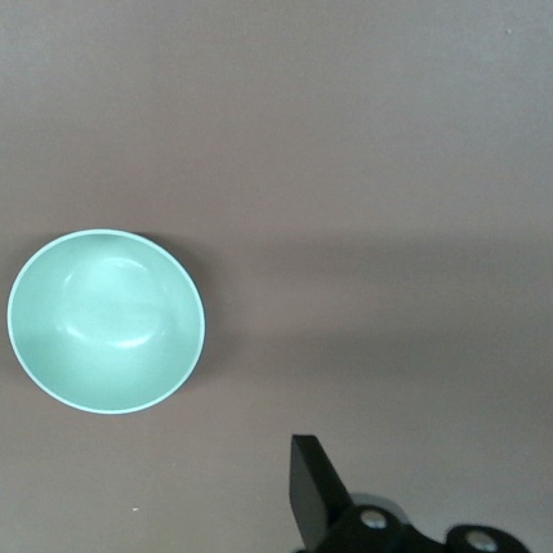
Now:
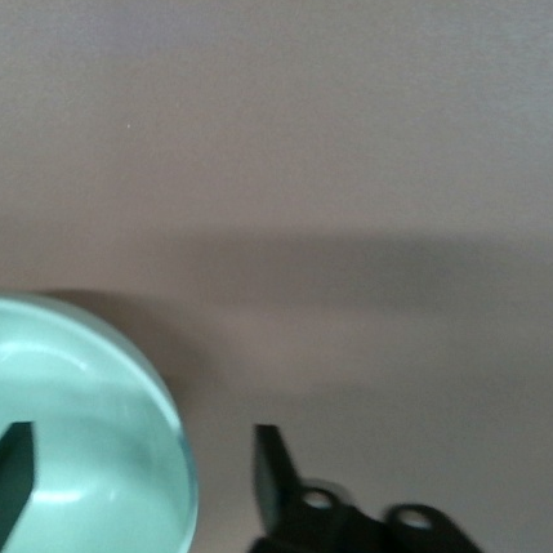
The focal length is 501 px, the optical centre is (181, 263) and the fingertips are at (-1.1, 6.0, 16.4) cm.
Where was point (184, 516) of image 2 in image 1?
[197, 344]
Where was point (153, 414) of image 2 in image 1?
[185, 292]
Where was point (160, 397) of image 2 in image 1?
[192, 284]
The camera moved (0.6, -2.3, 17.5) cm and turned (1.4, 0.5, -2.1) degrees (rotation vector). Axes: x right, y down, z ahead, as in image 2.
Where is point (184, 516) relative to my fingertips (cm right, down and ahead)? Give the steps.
In image 1: (197, 344)
Lens distortion: small
Corrected for the turn = (197, 344) rotated by (-1.4, -0.5, 2.1) degrees = (189, 357)
Shift in y = 357 − 516 = -159 px
Pixels from centre = 357 − 263 = 94 px
Depth = (focal length × move down − pixels from centre × move ahead) ÷ shift = (501 × (-2.3) − 94 × 17.5) ÷ (-159) = (-1152.3 − 1645) ÷ (-159) = -2797.3 ÷ (-159) = 17.6 cm
Right of the camera = (x − centre x) × depth ÷ focal length = (184 − 181) × 17.6 ÷ 501 = 0.1 cm
Down from the camera = (y − centre y) × depth ÷ focal length = (516 − 263) × 17.6 ÷ 501 = 8.9 cm
From the fingertips = (right, down, depth) − fingertips = (0.1, 8.9, 17.6) − (-1.1, 6.0, 16.4) = (1.2, 2.9, 1.2) cm
Is that point where the fingertips would close? no
